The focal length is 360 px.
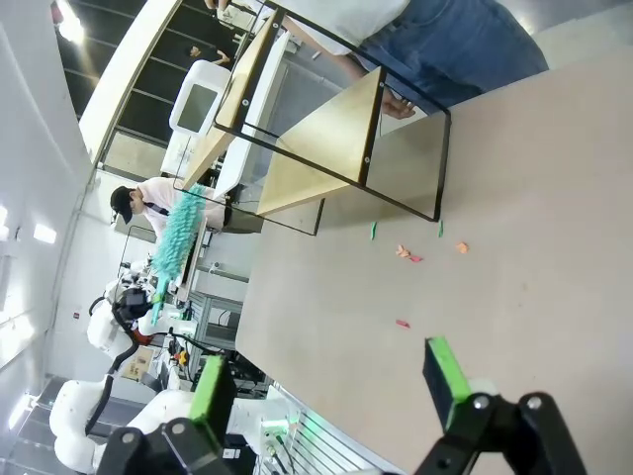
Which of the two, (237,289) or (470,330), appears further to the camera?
(237,289)

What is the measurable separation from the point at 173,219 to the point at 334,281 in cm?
49.9

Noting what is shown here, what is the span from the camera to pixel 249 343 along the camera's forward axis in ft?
3.520

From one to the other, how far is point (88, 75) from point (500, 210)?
5630 millimetres

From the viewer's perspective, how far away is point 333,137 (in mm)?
562

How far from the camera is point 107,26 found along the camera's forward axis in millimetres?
4025

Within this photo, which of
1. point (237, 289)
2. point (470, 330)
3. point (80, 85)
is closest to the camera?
point (470, 330)

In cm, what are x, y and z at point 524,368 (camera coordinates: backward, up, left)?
(-34.0, -14.0, -23.5)

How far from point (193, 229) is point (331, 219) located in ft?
1.320

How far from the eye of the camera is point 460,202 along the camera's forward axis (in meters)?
0.502

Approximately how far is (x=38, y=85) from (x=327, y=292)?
2.969 m

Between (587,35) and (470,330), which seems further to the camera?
(587,35)

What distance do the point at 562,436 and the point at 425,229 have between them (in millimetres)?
504

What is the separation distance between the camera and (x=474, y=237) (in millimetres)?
463

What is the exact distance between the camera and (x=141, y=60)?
441.2cm

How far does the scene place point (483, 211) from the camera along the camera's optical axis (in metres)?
0.460

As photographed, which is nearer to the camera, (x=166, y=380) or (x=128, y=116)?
(x=166, y=380)

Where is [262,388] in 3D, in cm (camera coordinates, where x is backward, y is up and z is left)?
(-252.7, -108.3, 41.2)

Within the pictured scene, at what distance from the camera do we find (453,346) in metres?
0.441

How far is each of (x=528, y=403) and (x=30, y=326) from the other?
525.9 centimetres

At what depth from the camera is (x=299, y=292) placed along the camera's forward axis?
87.1cm

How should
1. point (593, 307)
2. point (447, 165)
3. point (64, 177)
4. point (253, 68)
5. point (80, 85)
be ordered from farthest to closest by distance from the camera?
point (80, 85) → point (64, 177) → point (447, 165) → point (253, 68) → point (593, 307)

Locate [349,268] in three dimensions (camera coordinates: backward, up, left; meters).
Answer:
(-0.713, -0.048, -0.065)
